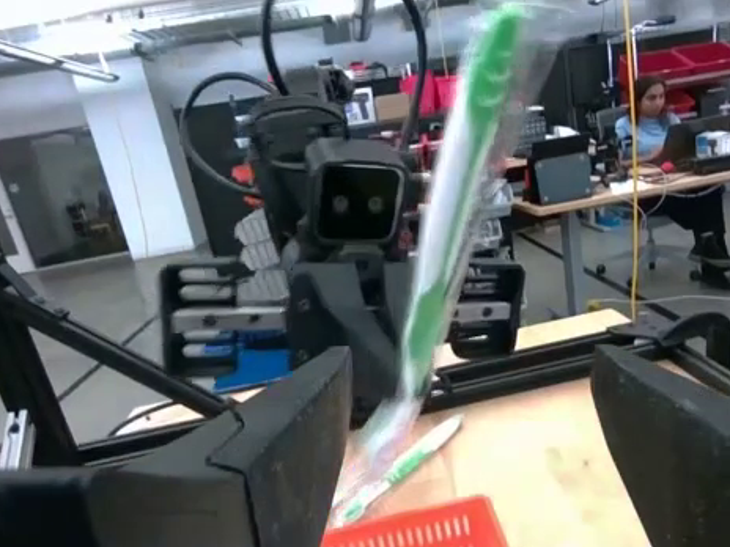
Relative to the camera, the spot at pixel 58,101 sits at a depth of 4.86 m.
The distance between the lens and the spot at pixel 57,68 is 4.61 m.
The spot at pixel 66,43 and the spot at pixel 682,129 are 4.78 m apart.
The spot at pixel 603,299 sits 2.85 m from the camera.
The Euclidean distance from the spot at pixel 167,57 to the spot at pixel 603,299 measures 4.29 m.
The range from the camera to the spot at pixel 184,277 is 0.24 m.
